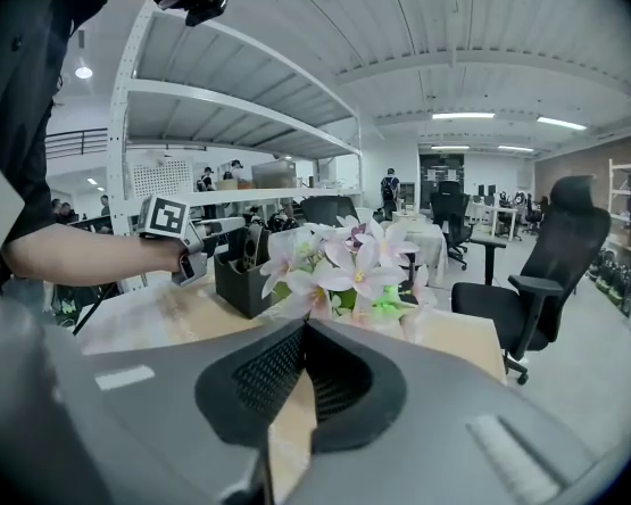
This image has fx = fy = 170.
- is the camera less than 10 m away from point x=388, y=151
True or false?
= True.
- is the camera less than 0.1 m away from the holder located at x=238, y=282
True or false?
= False.
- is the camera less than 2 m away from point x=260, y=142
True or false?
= True.
